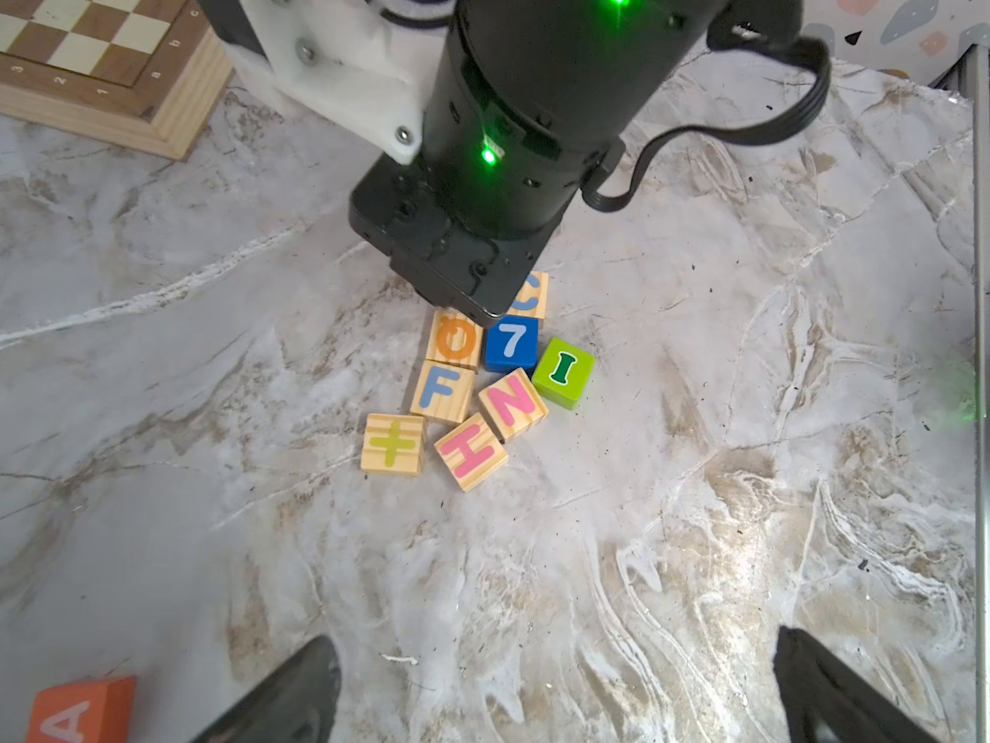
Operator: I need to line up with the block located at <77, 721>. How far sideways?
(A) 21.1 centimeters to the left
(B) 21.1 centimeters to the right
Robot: A
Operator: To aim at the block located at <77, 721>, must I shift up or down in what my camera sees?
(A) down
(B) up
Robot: A
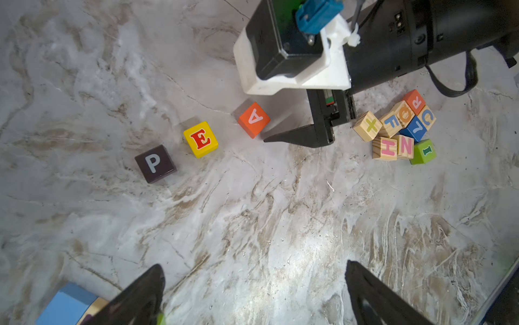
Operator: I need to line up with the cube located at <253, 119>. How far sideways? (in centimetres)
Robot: 0.3 centimeters to the left
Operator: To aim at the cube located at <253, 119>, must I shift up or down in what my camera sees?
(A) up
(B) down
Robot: A
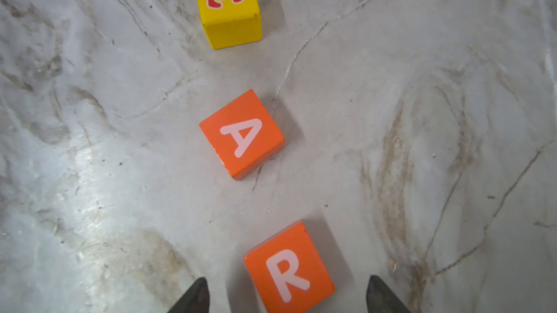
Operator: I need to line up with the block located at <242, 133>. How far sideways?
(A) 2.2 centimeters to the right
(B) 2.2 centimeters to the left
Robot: B
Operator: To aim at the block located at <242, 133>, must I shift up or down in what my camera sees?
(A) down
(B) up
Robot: B
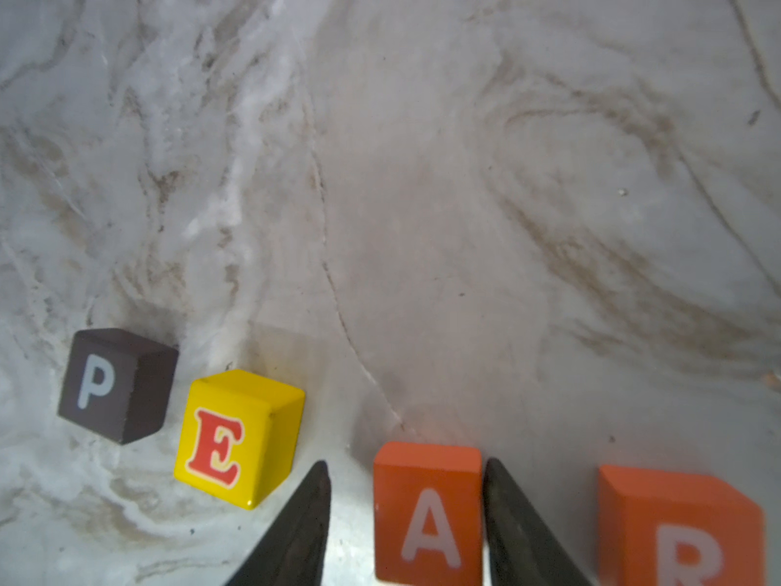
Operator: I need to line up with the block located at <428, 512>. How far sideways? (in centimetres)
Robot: 0.5 centimeters to the right
